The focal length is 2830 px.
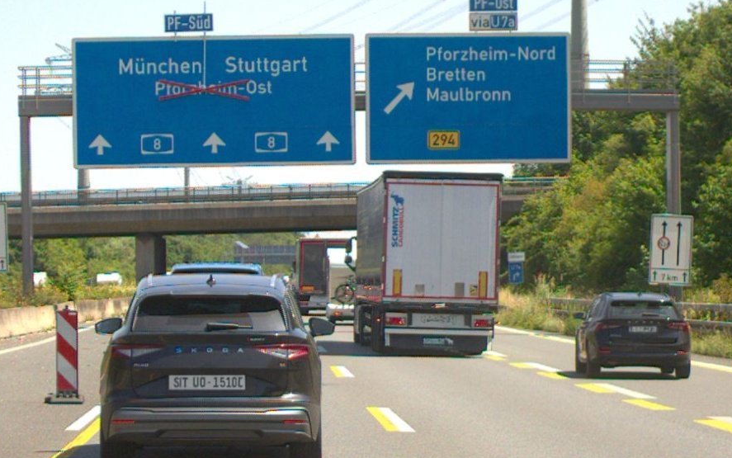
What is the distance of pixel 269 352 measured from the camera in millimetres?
22000

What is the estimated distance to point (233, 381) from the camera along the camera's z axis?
72.2 ft

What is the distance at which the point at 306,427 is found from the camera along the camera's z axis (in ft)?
71.0

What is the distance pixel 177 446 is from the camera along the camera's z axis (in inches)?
884

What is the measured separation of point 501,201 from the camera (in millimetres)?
61151

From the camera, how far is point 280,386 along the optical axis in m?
22.0

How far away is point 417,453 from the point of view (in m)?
25.5
